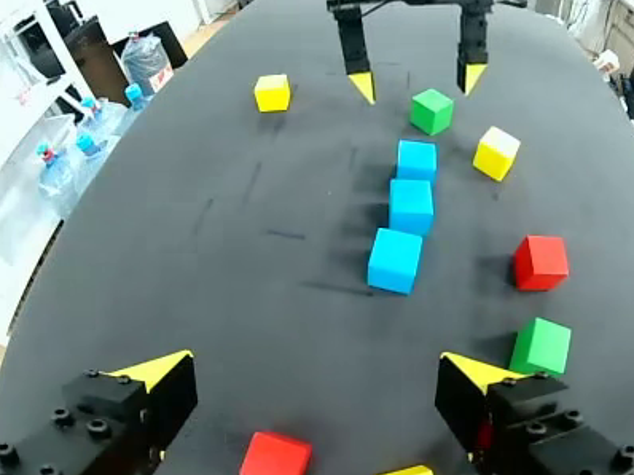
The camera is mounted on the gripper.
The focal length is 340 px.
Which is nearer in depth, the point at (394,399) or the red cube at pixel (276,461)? the red cube at pixel (276,461)
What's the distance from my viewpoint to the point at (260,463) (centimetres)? about 15 centimetres
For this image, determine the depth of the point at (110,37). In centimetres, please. about 167 centimetres
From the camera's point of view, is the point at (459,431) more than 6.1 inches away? no
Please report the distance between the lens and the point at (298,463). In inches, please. about 6 inches
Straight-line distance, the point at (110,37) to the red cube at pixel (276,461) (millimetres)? about 2533 millimetres
